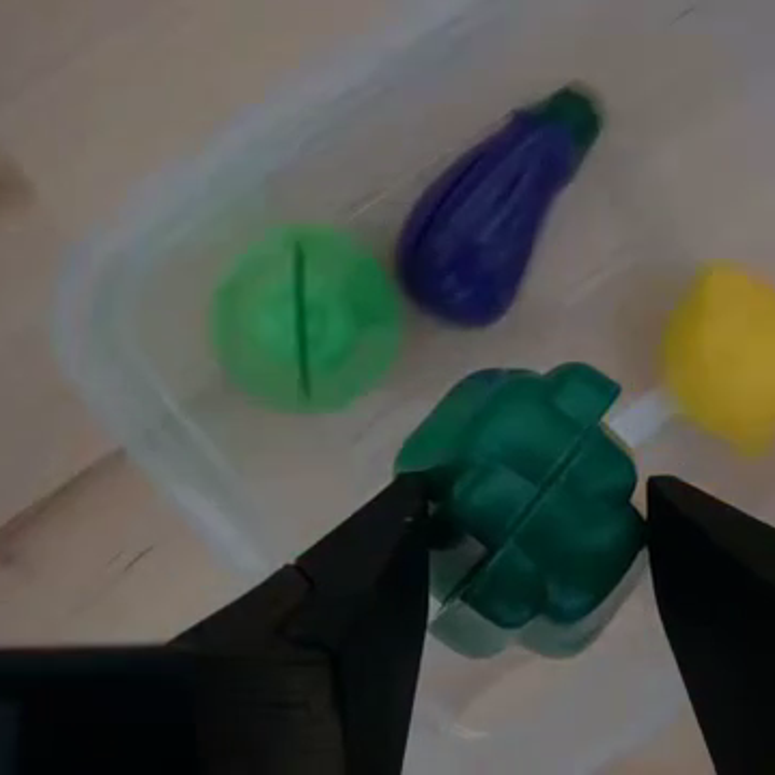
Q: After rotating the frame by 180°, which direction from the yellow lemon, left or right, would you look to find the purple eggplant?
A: Right.
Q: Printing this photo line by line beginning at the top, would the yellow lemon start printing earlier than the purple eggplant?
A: No.
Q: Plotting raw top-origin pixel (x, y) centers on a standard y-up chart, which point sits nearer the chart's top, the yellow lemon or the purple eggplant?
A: The yellow lemon.
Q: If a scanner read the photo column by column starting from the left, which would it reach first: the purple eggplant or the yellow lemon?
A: The purple eggplant.
